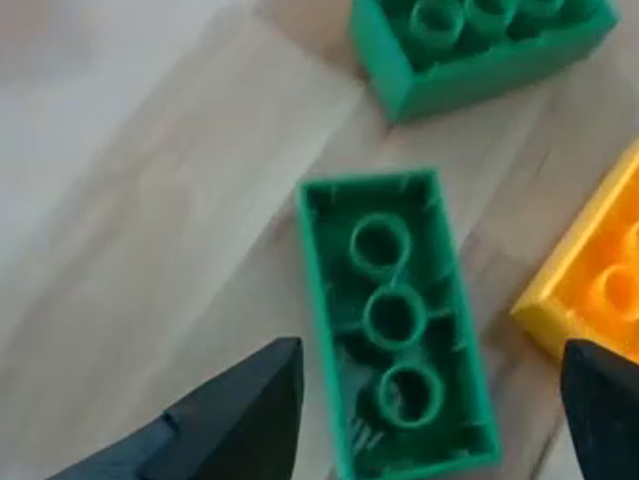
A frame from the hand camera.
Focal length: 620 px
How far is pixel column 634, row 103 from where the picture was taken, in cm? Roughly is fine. 18 centimeters
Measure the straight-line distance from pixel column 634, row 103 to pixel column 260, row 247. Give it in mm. 119 millimeters
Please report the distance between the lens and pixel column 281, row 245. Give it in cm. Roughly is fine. 15 centimeters
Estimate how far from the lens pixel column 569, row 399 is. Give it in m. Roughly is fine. 0.10 meters
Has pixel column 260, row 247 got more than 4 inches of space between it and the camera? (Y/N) Y
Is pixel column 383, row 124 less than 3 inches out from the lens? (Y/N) N
